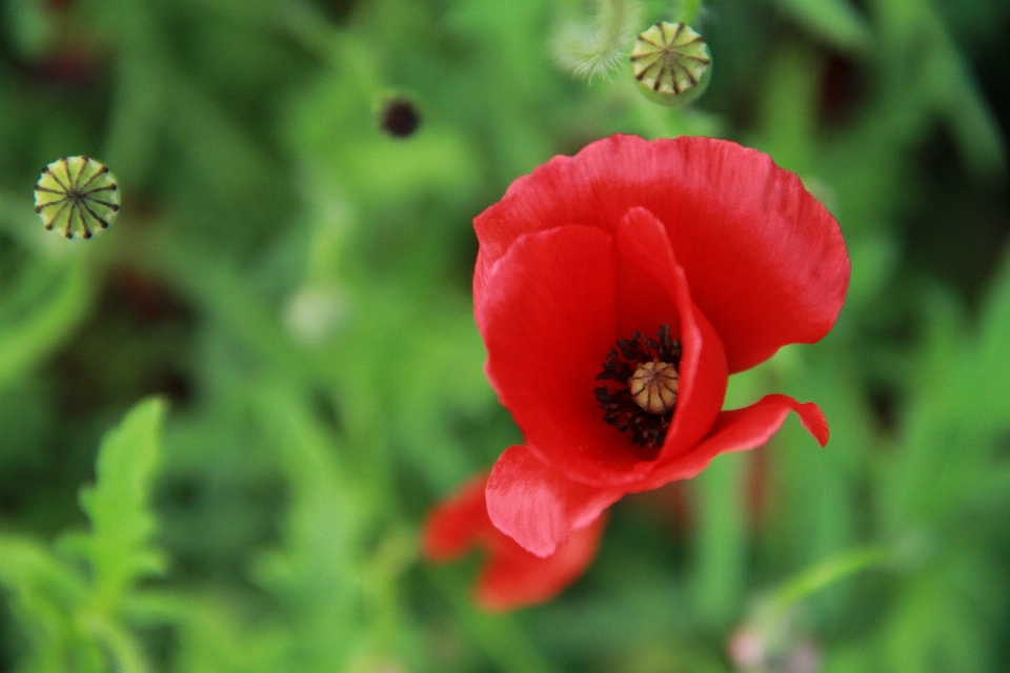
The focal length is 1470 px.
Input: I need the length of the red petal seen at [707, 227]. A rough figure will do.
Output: The span of the red petal seen at [707, 227] along its longest direction is 52 mm.
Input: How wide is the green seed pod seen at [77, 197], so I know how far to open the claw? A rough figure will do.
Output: Edge to edge, the green seed pod seen at [77, 197] spans 13 mm.
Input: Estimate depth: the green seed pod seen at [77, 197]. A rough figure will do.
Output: Along the camera's viewing axis, the green seed pod seen at [77, 197] is 234 mm out.
